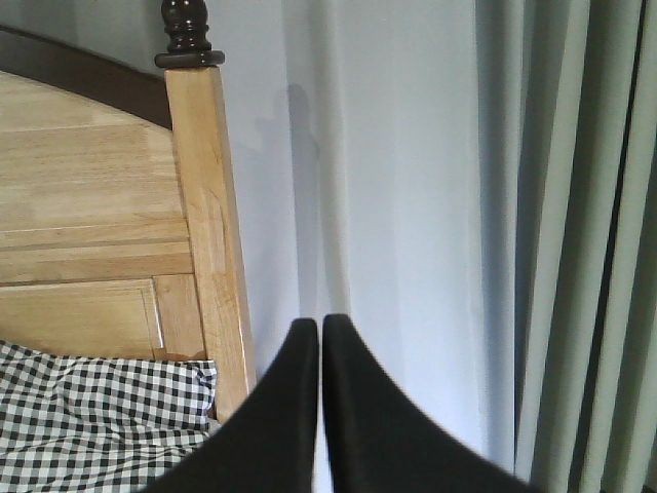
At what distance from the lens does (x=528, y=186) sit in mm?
935

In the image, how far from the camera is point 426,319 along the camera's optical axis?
34.72 inches

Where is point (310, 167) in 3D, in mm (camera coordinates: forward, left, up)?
(855, 13, 96)

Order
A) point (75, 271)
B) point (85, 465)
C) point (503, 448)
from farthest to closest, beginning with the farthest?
point (503, 448), point (75, 271), point (85, 465)

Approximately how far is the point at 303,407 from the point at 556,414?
3.854 feet

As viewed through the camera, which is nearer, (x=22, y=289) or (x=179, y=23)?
(x=179, y=23)

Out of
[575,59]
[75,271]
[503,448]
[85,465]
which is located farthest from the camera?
[503,448]

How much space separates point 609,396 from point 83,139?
41.98 inches

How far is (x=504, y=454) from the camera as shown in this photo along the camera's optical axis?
3.529 feet

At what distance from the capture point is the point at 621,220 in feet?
2.990

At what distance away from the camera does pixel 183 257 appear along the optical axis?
762 millimetres

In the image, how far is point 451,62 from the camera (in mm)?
783

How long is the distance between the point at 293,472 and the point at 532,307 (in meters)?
1.004

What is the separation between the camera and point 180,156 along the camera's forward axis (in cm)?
71.1

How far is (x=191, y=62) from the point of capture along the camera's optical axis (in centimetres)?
67.2

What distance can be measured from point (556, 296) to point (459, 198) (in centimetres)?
36.5

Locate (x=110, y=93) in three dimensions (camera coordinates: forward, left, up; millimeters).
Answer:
(700, 283, 179)

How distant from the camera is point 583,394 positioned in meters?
1.056

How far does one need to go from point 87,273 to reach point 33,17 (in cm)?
39.8

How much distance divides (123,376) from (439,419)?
54.0cm

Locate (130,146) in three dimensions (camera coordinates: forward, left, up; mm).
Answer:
(720, 263, 110)

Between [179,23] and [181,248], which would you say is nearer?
[179,23]

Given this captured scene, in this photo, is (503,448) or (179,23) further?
(503,448)
